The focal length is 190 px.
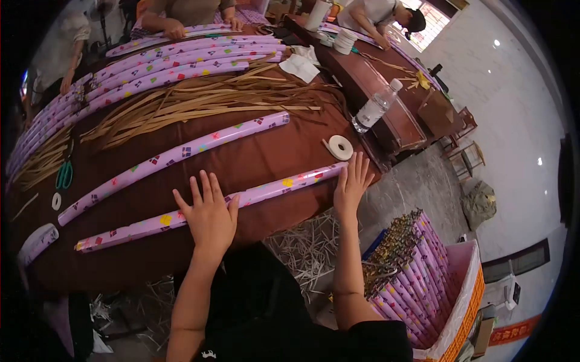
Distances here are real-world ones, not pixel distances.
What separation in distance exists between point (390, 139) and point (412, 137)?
0.109 metres

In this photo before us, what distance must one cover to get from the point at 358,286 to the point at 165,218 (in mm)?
434

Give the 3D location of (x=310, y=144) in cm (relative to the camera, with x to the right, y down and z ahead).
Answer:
(5.4, -9.8, 48.4)

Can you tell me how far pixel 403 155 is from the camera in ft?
4.353

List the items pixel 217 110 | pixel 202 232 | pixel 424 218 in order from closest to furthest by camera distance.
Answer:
pixel 202 232
pixel 217 110
pixel 424 218

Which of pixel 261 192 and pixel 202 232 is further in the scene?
pixel 261 192

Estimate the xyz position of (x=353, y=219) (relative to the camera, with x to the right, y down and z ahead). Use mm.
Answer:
(145, 86, 398)

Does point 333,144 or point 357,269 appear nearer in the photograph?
point 357,269

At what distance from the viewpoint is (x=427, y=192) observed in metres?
1.823

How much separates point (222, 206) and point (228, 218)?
25 mm

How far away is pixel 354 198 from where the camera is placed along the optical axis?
1.328ft

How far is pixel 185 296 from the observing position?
0.246 m

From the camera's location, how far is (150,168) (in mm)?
306

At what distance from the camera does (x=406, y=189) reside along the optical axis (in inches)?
66.16

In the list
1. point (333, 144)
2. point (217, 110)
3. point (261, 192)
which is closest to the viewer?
point (261, 192)

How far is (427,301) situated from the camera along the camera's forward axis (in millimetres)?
484

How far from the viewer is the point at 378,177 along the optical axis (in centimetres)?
53.3

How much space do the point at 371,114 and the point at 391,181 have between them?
139.5 cm

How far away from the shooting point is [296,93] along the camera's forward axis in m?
0.535

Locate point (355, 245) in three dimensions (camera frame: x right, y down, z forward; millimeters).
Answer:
(152, 148, 390)

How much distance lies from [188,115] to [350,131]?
47.6 cm

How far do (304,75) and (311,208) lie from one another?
1.620ft

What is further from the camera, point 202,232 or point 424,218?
point 424,218
